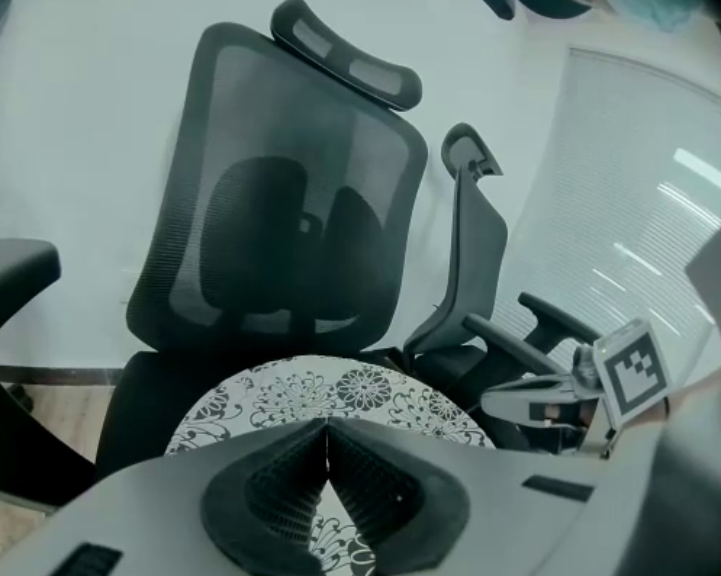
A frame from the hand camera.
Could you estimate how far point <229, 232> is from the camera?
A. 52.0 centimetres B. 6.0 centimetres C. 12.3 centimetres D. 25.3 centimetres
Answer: D.
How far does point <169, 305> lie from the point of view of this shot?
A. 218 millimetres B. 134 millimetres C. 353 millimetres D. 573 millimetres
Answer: A.
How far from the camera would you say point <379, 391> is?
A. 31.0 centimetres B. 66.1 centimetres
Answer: A.
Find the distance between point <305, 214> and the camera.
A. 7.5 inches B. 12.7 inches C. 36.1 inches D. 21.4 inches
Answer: B.
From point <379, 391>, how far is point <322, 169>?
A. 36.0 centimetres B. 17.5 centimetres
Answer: A.
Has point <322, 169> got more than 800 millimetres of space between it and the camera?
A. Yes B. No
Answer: B.
